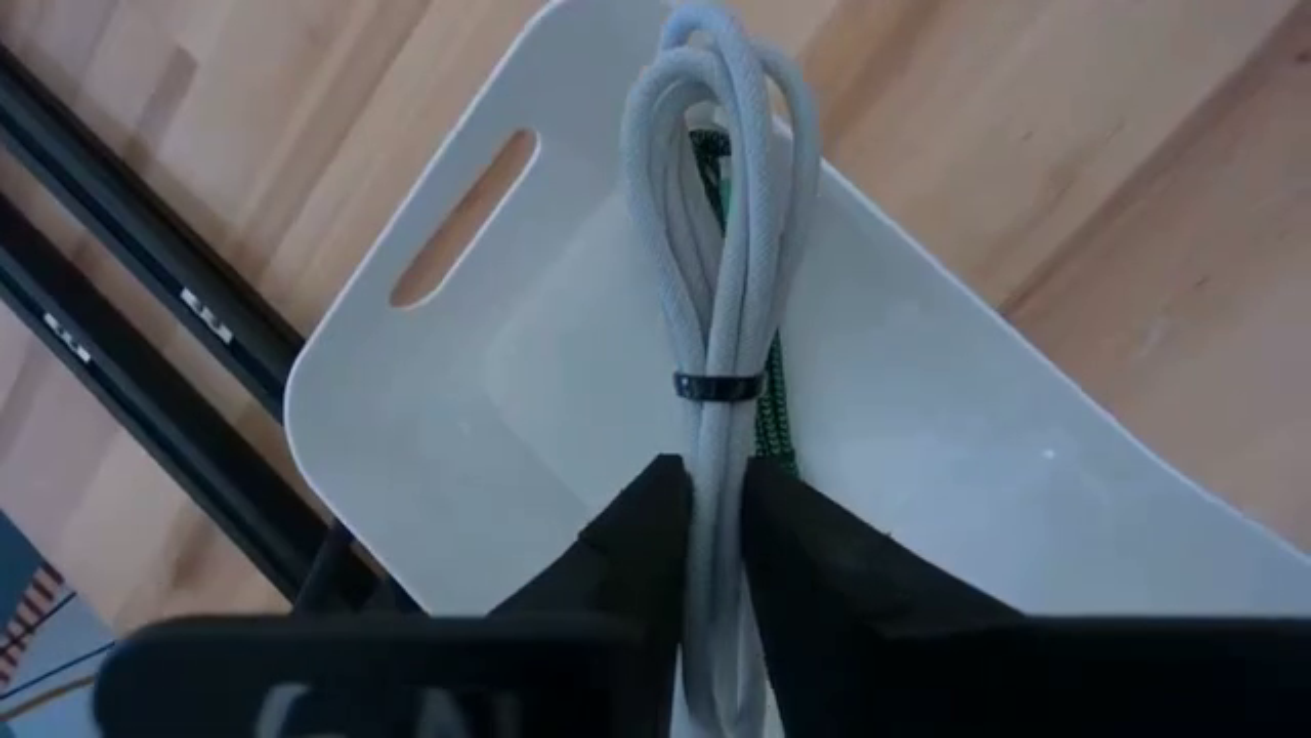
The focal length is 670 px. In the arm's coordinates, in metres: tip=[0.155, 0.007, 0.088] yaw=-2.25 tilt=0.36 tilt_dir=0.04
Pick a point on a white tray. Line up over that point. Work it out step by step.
White tray: pixel (513, 351)
Going straight down, the gripper lands at: (722, 491)
Error right in the picture ≈ -0.090 m
Error up in the picture ≈ 0.017 m
Picture right, in the arm's axes = (cos(yaw), sin(yaw)) = (cos(-2.25), sin(-2.25)) = (-0.628, -0.778)
Picture up, in the arm's axes = (-sin(yaw), cos(yaw)) = (0.778, -0.628)
Move = error right × picture right + error up × picture up = -0.090 × (-0.628, -0.778) + 0.017 × (0.778, -0.628) = (0.070, 0.059) m
Goal = tip + move = (0.155, 0.007) + (0.070, 0.059) = (0.225, 0.066) m
Length of the move = √(0.070² + 0.059²) = 0.092 m
Lined up to begin with (within 0.02 m)? 0.092 ≥ 0.02, so no
